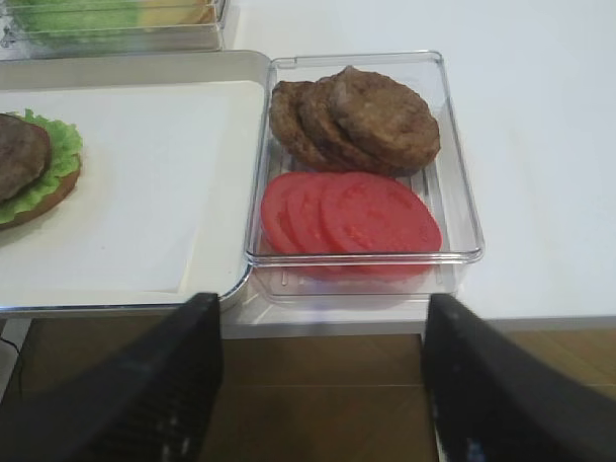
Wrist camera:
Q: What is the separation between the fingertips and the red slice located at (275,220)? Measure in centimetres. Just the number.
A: 18.5
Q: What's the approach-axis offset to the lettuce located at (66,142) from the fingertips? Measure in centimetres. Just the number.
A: 27.4
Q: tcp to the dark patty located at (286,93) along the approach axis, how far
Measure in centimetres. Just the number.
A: 26.5
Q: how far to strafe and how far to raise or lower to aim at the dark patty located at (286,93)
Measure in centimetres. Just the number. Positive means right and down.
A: [-2.5, -2.6]
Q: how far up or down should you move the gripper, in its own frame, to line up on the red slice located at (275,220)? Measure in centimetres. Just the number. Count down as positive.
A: 3.9
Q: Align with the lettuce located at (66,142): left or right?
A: left
